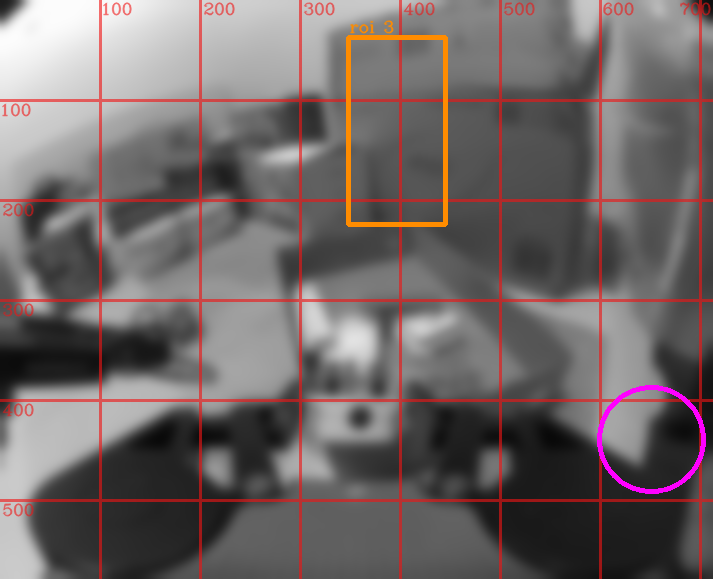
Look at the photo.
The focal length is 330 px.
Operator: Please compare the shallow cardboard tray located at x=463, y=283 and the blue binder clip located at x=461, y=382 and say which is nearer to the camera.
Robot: blue binder clip
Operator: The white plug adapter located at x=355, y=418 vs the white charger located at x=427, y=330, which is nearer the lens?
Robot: white plug adapter
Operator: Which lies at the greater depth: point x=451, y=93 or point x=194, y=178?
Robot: point x=194, y=178
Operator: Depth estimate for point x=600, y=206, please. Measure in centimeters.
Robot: 69
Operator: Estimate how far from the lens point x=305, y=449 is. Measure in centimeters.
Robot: 27
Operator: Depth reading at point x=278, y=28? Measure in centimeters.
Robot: 115
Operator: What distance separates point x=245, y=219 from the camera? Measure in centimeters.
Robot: 80
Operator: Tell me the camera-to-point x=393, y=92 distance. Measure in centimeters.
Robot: 40
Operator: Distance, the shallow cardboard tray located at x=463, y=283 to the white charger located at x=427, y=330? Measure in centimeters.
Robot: 10
